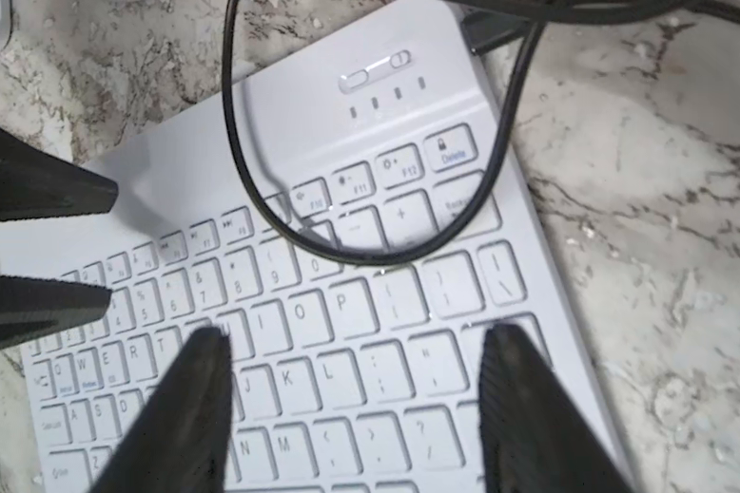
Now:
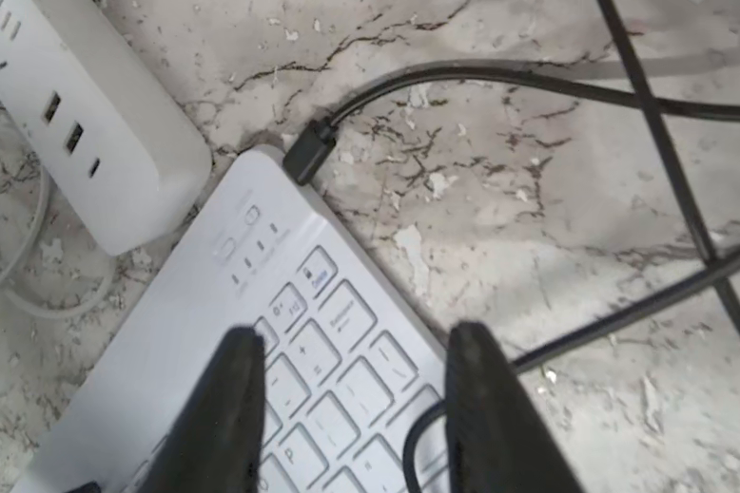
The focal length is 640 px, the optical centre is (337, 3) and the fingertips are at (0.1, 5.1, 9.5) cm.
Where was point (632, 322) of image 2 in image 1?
[703, 215]
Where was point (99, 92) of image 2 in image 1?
out of view
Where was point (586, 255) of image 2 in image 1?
[684, 133]
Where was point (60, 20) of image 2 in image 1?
out of view
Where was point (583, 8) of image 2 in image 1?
out of view
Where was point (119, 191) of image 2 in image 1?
out of view
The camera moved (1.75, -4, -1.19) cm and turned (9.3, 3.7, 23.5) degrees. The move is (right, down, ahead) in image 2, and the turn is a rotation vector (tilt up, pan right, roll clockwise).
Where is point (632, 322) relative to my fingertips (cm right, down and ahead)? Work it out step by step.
Same point in image 1: (703, 215)
Lens distortion: small
With the camera's turn undone = (703, 215) rotated by (-9.3, -3.7, -23.5) degrees = (741, 162)
Shift in y = 162 − 322 = -160 px
Pixels from centre = 162 − 3 = 159 px
Depth = (focal length × move down − pixels from centre × move ahead) ÷ shift = (640 × (-4) − 159 × (-1.19)) ÷ (-160) = (-2560 − (-189.21)) ÷ (-160) = -2370.79 ÷ (-160) = 14.8 cm
Right of the camera ≈ 6.8 cm
Down from the camera ≈ 6.9 cm
Offset = (right, down, depth) − fingertips = (6.8, 6.9, 14.8) − (0.1, 5.1, 9.5) = (6.7, 1.8, 5.3) cm
Would closing now pinch that exact spot? no
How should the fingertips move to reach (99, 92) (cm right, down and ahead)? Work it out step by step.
Same point in image 1: out of view, so can't triangulate
Depth ≈ 21.0 cm
Right of the camera ≈ -7.8 cm
Down from the camera ≈ 2.7 cm
Offset = (right, down, depth) − fingertips = (-7.8, 2.7, 21.0) − (0.1, 5.1, 9.5) = (-7.9, -2.4, 11.5) cm
Would closing now pinch that exact spot? no
